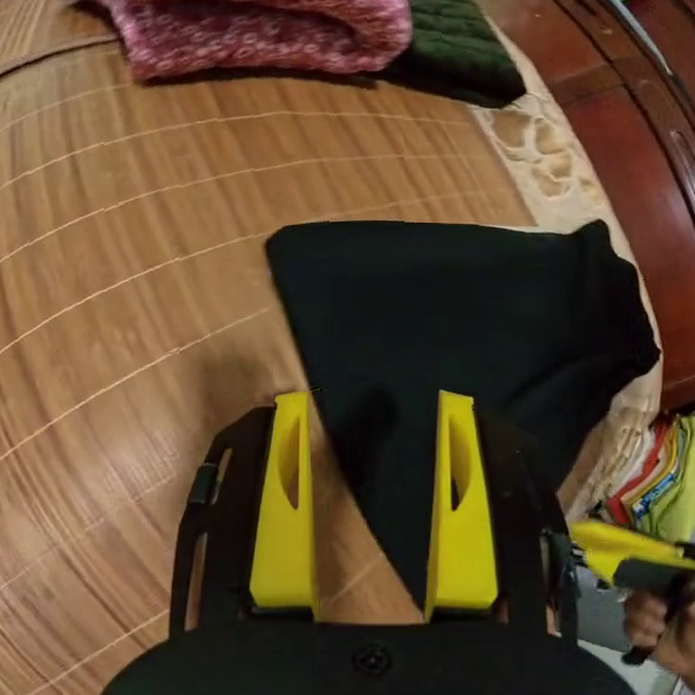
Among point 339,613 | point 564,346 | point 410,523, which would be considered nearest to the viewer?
point 339,613

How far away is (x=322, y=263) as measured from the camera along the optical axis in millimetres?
279

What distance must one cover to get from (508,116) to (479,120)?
8.5 cm

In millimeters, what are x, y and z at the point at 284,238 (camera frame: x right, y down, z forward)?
(-54, -94, 276)

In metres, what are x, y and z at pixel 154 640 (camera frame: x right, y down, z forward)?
(-0.146, 0.199, 0.150)

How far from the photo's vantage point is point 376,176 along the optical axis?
370 millimetres

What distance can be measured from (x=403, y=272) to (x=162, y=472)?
264mm

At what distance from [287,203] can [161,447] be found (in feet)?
0.773

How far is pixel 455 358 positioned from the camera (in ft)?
1.078

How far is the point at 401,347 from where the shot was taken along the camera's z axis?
0.979 ft

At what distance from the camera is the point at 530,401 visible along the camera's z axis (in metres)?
0.376

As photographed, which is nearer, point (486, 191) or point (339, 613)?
point (339, 613)

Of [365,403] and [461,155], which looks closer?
[365,403]

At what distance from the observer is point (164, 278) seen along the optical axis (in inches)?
9.06

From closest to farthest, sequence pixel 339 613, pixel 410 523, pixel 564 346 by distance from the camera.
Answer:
pixel 339 613 → pixel 410 523 → pixel 564 346

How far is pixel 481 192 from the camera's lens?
47.8 cm

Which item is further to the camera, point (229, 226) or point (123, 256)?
point (229, 226)

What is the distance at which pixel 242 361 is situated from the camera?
0.801ft

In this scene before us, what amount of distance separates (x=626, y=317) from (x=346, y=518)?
60.3cm

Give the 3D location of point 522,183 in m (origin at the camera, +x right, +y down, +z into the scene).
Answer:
(0.330, -0.333, 0.554)

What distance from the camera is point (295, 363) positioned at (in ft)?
0.868

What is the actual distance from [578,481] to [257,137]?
0.674 meters

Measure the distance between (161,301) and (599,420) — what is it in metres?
0.616
